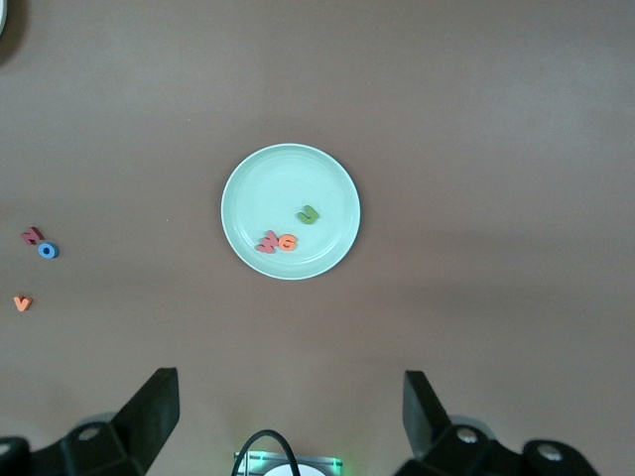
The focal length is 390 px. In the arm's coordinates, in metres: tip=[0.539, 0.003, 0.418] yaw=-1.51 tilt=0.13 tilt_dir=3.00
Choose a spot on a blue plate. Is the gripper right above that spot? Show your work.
Blue plate: at (281, 178)
Where the gripper would land: (316, 213)
Gap right in the image: about -0.050 m
Gap up in the image: about 0.051 m
Image right, in the arm's axes = (cos(yaw), sin(yaw)) = (cos(-1.51), sin(-1.51)) = (0.061, -0.998)
Image up, in the arm's axes = (-sin(yaw), cos(yaw)) = (0.998, 0.061)
Move = gap right * image right + gap up * image up = -0.050 * (0.061, -0.998) + 0.051 * (0.998, 0.061) = (0.048, 0.053) m
New position = tip + move = (0.539, 0.003) + (0.048, 0.053) = (0.587, 0.056) m
Length of the move = sqrt(0.048^2 + 0.053^2) = 0.072 m
Lined up (within 0.02 m)? 0.072 >= 0.02, so no
